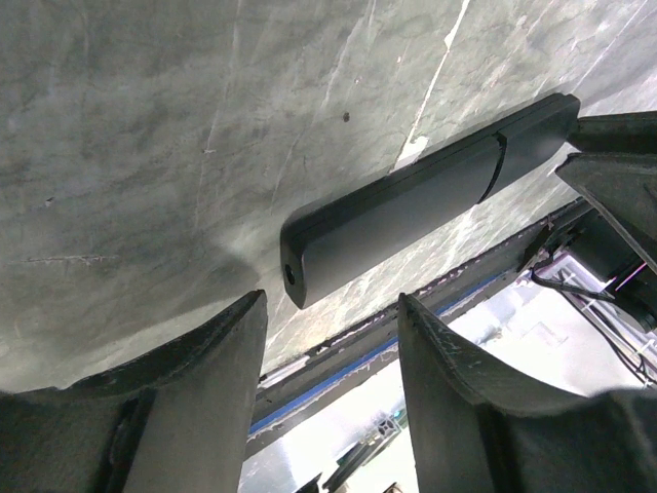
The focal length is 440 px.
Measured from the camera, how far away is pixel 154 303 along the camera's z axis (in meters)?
0.128

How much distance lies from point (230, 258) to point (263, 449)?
0.239 metres

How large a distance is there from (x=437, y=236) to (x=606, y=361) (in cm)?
75.8

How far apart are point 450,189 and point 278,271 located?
0.072 m

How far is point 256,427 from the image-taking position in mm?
276

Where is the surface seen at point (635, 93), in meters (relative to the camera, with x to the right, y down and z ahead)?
(0.202, -0.100, 0.279)

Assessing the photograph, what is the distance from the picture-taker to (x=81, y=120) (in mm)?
78

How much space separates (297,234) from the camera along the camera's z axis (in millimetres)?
137

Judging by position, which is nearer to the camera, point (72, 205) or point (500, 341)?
point (72, 205)

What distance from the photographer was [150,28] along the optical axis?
0.242ft

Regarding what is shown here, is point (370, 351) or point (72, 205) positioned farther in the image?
point (370, 351)

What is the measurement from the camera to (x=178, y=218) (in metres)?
0.109

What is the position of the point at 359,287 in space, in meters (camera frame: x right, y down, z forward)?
(0.016, 0.020, 0.218)

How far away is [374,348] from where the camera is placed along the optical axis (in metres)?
0.327

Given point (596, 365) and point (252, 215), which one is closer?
point (252, 215)

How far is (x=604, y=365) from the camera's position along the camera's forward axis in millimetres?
802

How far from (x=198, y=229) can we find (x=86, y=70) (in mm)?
50
